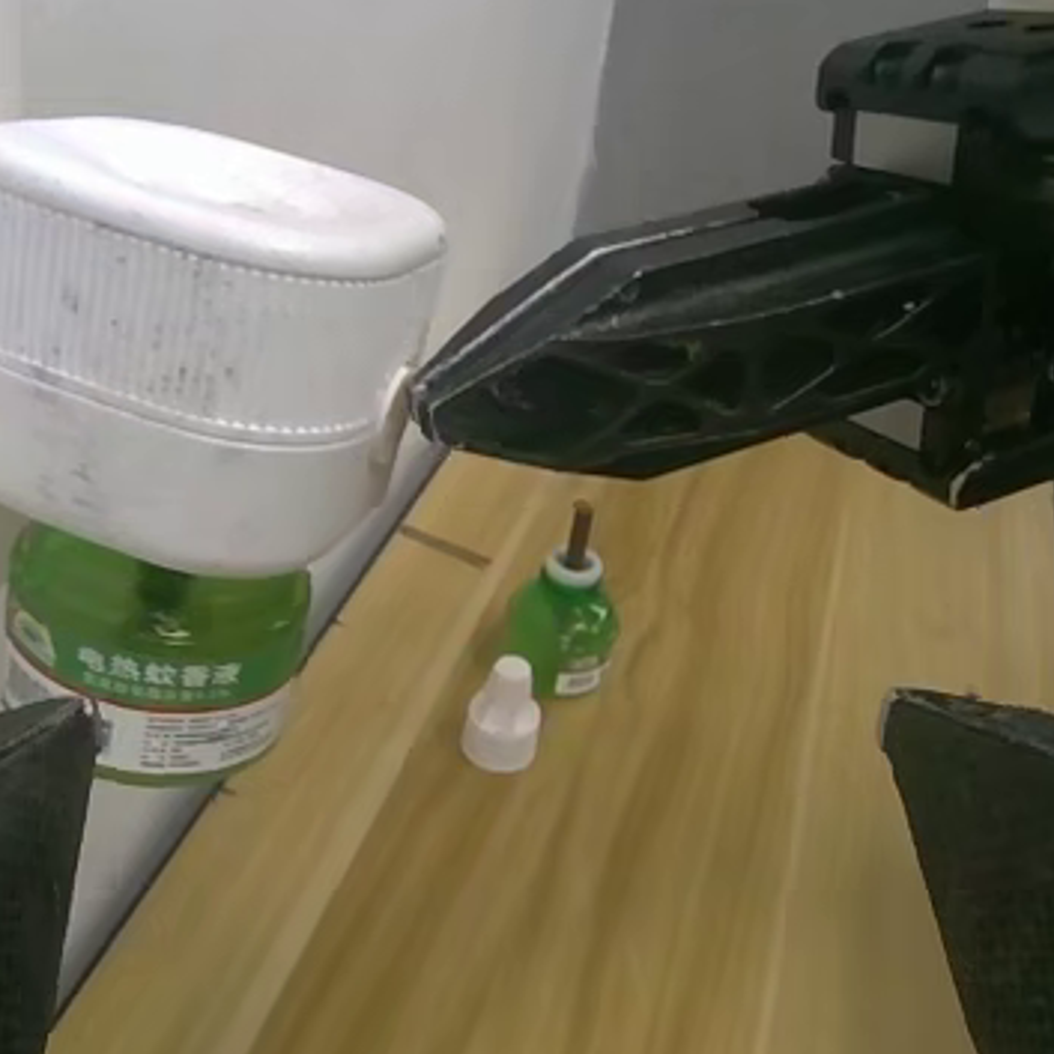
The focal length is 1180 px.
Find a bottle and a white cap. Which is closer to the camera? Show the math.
Bottle: pixel (186, 664), depth ≈ 14.2 cm
White cap: pixel (506, 718), depth ≈ 37.9 cm
Compare the depths: 14.2 < 37.9
Answer: bottle
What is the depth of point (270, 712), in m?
0.155
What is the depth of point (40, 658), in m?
0.149
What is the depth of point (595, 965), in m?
0.337
